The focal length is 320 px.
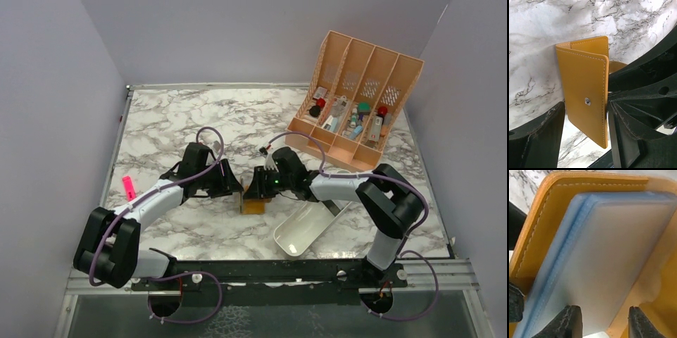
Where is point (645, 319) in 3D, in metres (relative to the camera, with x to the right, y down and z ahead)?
(0.020, 0.025, 0.120)

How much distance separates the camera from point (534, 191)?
0.250m

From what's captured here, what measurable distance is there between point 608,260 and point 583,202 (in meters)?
0.035

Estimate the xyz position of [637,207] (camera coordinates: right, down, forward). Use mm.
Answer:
(19, -19, 134)

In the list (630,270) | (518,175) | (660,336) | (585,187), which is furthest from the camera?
(518,175)

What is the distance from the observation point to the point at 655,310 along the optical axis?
0.552ft

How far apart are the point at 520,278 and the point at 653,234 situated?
0.066m

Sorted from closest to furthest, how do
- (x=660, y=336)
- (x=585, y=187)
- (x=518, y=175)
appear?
1. (x=660, y=336)
2. (x=585, y=187)
3. (x=518, y=175)

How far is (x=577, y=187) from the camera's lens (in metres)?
0.125

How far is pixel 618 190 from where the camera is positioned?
0.139 metres

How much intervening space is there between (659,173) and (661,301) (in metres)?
0.067

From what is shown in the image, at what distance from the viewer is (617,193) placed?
13.3cm

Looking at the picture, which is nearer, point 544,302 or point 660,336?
point 660,336

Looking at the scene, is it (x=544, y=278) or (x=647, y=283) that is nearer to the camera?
(x=544, y=278)

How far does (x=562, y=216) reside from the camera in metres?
0.129

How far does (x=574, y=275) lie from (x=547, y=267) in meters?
0.013

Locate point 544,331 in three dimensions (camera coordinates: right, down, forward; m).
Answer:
(-0.016, 0.027, 0.110)

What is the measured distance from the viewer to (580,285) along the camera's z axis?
14.6cm

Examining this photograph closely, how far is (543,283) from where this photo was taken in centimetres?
13.3

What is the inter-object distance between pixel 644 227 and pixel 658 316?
50 mm

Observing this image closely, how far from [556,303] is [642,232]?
0.168 ft

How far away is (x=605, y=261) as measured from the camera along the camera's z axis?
0.146 metres

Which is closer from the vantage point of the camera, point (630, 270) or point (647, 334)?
point (647, 334)
